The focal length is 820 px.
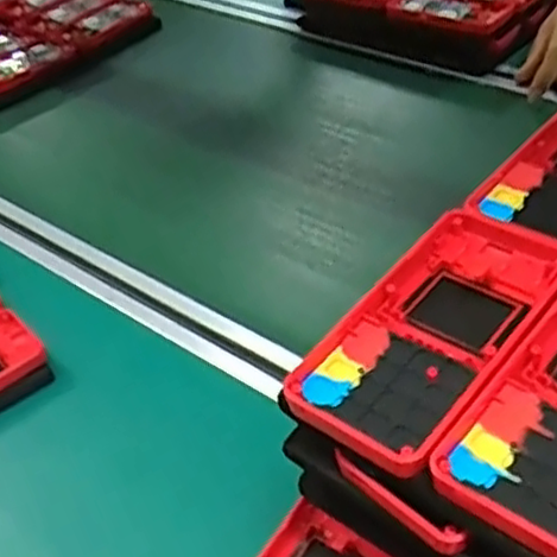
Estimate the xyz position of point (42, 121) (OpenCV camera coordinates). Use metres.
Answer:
(-0.266, -0.176, 0.938)

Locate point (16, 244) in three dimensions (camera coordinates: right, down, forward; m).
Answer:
(-0.228, -0.029, 0.717)

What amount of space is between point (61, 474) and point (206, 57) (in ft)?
2.26

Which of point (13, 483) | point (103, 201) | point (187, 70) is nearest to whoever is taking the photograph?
point (13, 483)

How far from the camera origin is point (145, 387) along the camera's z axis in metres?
0.59

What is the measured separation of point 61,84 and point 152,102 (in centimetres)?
11.9

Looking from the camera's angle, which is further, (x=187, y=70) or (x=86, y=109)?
(x=187, y=70)

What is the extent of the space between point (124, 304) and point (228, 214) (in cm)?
59.3

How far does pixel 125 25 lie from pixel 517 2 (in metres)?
0.51

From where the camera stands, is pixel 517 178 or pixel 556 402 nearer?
pixel 556 402

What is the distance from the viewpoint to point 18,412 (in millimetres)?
561

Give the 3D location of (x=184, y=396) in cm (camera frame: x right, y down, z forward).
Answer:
(-6.8, 8.6, 59.1)

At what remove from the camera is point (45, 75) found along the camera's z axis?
999 millimetres

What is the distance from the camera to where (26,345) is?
1.918 ft

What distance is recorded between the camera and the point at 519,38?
923 mm

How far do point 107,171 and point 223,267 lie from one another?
9.95 inches

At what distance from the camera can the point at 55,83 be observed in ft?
3.29

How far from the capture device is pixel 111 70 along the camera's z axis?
98.8cm

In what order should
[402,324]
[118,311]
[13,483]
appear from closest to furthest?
[402,324]
[13,483]
[118,311]

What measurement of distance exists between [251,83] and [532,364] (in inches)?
36.57

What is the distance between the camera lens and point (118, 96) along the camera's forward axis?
3.316 feet

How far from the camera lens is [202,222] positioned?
1233mm
